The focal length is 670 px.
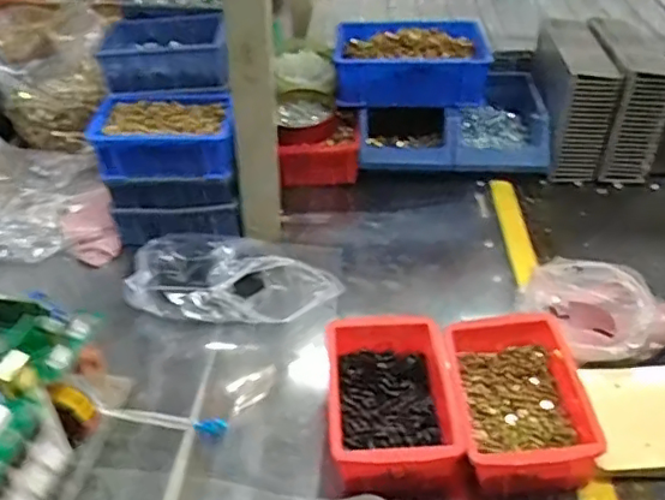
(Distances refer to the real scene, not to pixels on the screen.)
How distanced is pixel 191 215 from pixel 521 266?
1.197 feet

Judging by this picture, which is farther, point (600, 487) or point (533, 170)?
point (533, 170)

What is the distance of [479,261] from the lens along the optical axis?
2.398 feet

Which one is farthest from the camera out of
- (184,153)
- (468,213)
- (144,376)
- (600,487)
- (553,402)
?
(468,213)

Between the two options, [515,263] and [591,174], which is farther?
[591,174]

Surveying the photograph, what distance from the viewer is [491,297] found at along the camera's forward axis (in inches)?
26.92

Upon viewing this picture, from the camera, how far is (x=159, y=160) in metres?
0.703

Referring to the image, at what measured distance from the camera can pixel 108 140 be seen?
0.696 meters

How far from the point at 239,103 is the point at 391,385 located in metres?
0.319

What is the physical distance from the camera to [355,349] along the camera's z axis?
59.2cm

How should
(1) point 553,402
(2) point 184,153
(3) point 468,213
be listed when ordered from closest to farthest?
(1) point 553,402 → (2) point 184,153 → (3) point 468,213

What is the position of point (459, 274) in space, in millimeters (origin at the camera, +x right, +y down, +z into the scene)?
(135, 26, 715)

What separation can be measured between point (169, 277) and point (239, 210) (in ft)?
0.397

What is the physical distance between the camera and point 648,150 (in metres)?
0.830

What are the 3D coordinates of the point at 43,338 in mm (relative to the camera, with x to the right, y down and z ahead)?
(-219, 67, 507)

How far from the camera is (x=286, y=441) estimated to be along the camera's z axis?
1.799 ft

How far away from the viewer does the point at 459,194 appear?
2.778 feet

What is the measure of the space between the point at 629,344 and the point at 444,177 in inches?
14.46

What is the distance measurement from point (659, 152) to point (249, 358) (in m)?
0.576

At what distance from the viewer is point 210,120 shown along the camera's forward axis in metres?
0.721

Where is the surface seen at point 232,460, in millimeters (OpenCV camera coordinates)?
(-80, 167, 532)

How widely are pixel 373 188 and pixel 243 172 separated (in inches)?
8.22
